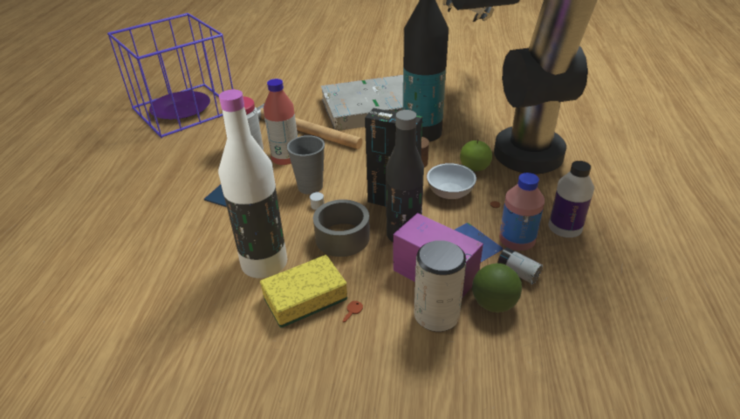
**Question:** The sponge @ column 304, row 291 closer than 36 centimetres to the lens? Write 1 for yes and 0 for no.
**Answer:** 0

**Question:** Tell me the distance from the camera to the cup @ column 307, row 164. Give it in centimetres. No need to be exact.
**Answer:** About 99 centimetres.

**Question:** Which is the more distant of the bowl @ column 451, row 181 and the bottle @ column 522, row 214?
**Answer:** The bowl.

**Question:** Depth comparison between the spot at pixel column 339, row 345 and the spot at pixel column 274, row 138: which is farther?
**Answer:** The spot at pixel column 274, row 138.

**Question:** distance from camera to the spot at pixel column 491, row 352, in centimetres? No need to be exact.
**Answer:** About 75 centimetres.

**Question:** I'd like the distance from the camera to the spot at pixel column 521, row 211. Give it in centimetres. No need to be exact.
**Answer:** About 85 centimetres.

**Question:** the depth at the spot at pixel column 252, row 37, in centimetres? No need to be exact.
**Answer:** About 167 centimetres.

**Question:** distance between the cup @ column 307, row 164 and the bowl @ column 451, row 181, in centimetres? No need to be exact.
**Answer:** About 28 centimetres.

